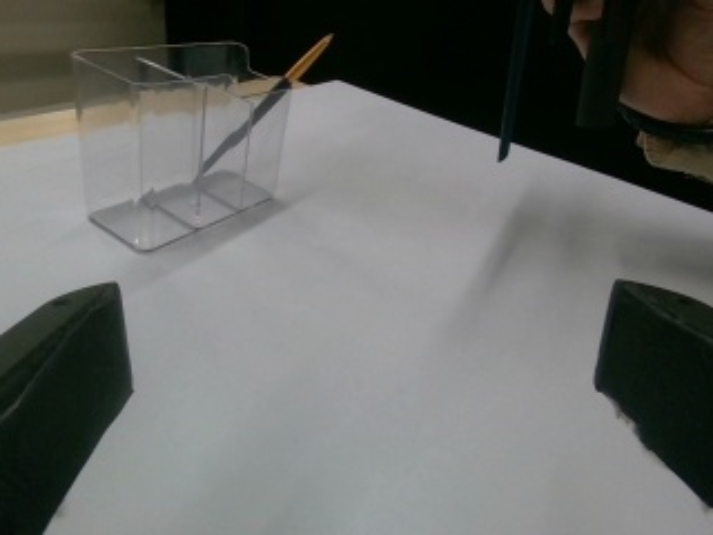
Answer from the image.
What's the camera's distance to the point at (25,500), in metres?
0.058
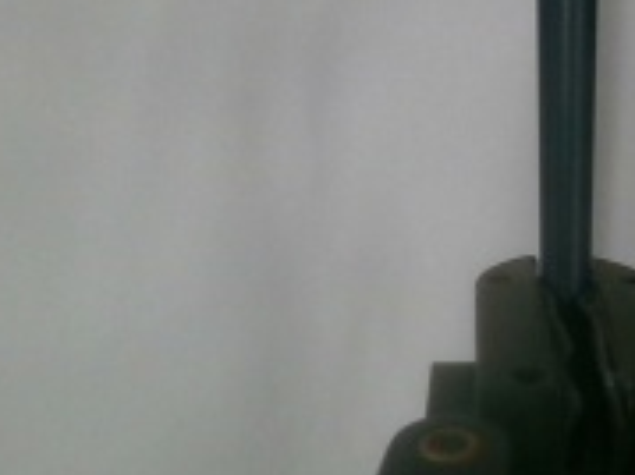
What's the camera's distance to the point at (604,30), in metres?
0.168
